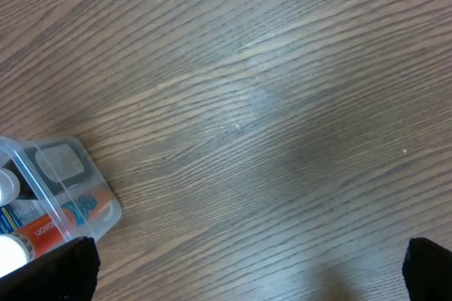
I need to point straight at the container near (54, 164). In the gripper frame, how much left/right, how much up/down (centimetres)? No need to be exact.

You'd move 18 centimetres to the left and 8 centimetres down.

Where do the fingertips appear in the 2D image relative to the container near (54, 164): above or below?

In the 2D image, the fingertips are below the container near (54, 164).

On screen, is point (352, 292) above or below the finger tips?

Point (352, 292) appears below the finger tips in the image.

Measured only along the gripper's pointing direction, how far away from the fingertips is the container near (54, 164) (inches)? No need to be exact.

8 inches ahead.

